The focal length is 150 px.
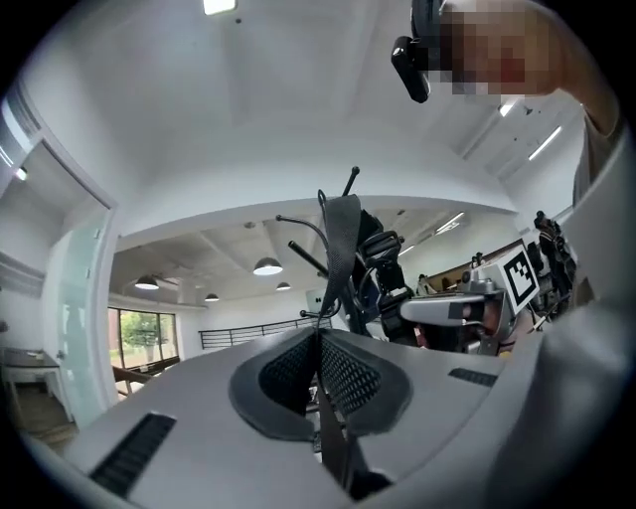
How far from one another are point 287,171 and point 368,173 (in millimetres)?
726

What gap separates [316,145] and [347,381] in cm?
169.8

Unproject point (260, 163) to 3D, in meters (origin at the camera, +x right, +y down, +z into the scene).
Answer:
(-0.476, -0.786, 1.132)

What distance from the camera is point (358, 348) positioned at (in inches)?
2.78

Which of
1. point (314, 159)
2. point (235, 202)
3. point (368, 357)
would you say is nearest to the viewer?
point (368, 357)

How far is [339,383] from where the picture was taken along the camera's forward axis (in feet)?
0.231

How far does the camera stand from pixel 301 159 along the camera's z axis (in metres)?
1.200

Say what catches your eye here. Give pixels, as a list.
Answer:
- wide strap (341, 239)

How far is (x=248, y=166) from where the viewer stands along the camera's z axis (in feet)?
3.624

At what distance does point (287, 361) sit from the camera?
7.2cm

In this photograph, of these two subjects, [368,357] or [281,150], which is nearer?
[368,357]

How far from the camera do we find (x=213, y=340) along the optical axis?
467.0cm

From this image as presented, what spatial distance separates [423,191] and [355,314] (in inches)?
63.96

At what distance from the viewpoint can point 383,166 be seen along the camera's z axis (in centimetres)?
132.7

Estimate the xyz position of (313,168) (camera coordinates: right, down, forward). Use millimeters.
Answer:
(-23, -735, 1174)

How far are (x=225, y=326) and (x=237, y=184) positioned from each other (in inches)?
231.63

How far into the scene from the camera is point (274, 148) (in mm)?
1224

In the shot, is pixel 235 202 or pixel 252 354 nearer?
pixel 252 354
